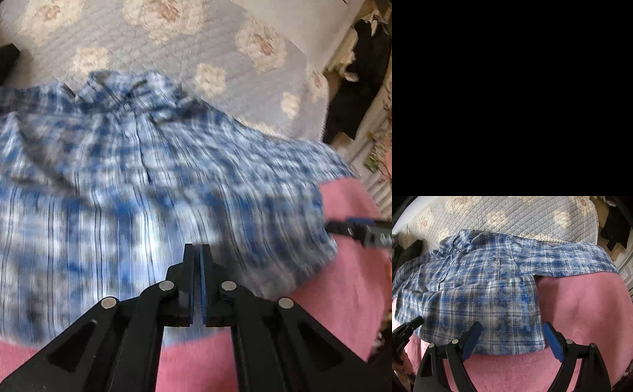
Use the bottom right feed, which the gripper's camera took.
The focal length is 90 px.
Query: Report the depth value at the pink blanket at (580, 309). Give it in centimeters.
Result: I'd say 15.5 centimeters.
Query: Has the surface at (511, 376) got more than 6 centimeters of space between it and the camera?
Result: yes
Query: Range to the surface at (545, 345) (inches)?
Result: That's 5.5 inches.
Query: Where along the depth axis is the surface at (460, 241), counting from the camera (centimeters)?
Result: That's 26.7 centimeters.
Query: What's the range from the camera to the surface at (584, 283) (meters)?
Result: 0.171 meters.
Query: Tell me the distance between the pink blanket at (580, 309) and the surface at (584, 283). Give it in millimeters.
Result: Somewhere around 68 millimeters.
